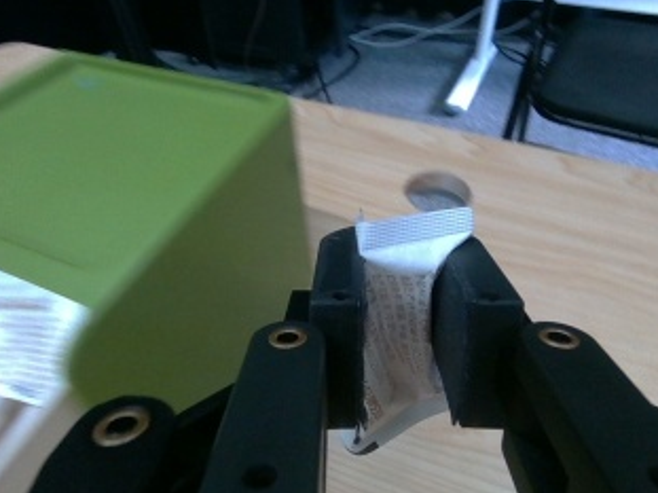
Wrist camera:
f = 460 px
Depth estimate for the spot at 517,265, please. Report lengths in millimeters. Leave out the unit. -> 290
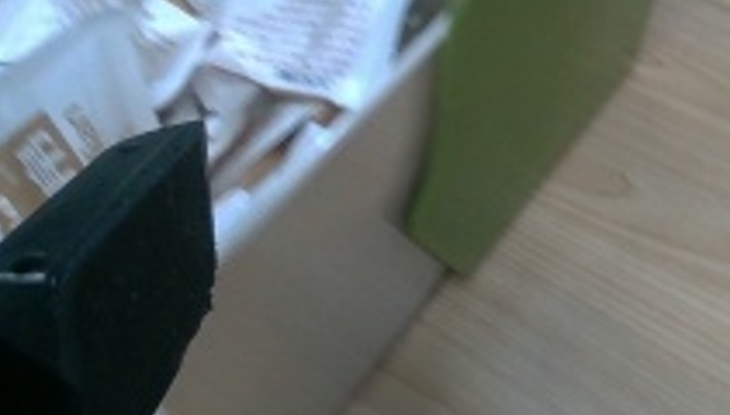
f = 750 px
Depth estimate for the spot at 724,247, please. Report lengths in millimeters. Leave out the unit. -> 239
